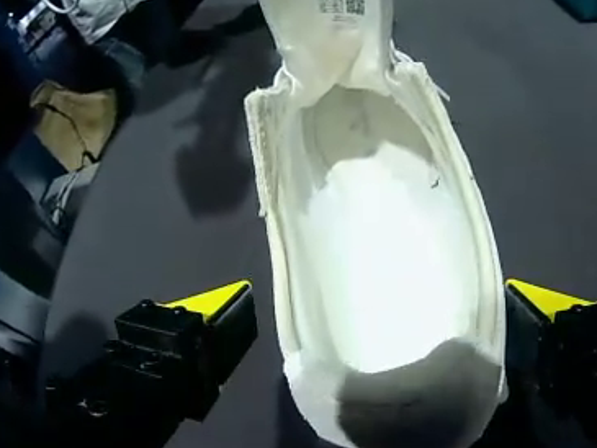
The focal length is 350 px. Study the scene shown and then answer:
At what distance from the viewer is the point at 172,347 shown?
7.7cm

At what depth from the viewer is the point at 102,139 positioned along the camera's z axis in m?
1.47

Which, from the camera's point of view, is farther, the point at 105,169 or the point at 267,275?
the point at 105,169

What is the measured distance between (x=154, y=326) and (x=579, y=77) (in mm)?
334

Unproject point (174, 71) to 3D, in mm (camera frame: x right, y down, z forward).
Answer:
(-200, -218, 469)

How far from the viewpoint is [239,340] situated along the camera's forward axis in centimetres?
10.8

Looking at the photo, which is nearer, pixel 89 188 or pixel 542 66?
pixel 542 66

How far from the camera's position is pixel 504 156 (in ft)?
0.66

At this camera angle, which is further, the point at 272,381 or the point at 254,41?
the point at 254,41

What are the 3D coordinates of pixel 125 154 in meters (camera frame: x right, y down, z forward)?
(-0.217, -0.074, 0.384)

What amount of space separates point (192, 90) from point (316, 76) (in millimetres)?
310

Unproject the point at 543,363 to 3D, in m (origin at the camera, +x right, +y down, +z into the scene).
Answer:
(0.058, 0.039, 0.066)

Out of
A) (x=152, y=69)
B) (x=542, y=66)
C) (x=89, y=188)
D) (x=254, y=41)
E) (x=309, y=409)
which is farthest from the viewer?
(x=152, y=69)

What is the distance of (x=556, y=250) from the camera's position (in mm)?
157

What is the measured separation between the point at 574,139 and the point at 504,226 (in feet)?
0.31

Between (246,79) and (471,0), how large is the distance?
0.957ft

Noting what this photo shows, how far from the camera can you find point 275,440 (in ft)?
0.56

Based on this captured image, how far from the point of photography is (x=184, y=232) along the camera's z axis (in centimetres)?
27.4

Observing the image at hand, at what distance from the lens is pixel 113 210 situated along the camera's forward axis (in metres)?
0.33

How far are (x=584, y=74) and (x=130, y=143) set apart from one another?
0.50 meters

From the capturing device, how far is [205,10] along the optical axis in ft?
1.99

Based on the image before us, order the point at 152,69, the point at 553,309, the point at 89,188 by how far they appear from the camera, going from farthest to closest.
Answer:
1. the point at 152,69
2. the point at 89,188
3. the point at 553,309

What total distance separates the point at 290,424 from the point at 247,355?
49mm
